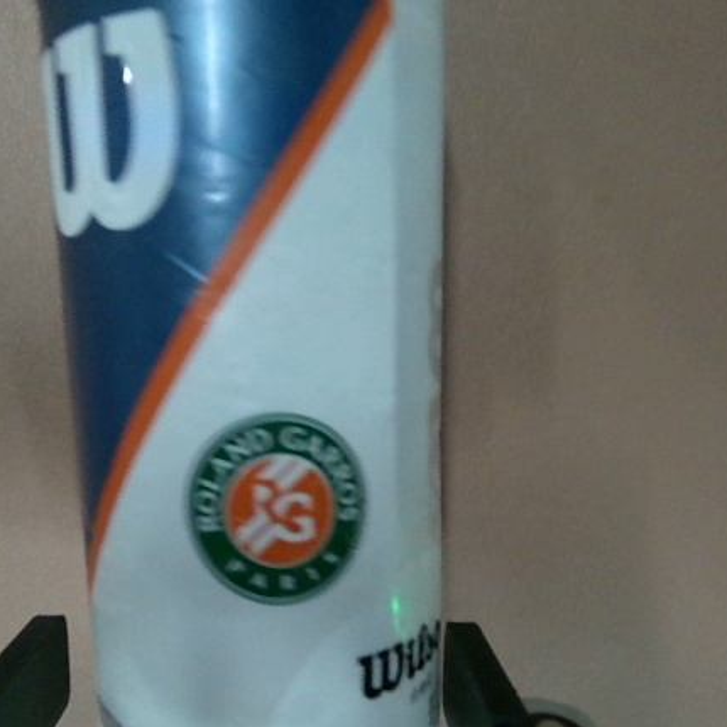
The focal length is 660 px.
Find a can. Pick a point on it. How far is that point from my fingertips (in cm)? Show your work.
Where the fingertips would meet: at (256, 660), depth ≈ 16.4 cm
Can: at (245, 144), depth ≈ 9.3 cm
Forward = object depth − fingertip depth = 9.3 − 16.4 = -7.1 cm
Right of the fingertips ≈ 0.3 cm
Down from the fingertips ≈ -10.0 cm
Total distance = √(forward² + right² + down²) = √((-7.1)² + 0.3² + (-10.0)²) = 12.3 cm
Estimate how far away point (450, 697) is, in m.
0.142
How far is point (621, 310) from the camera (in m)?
0.172
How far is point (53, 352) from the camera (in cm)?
17.2
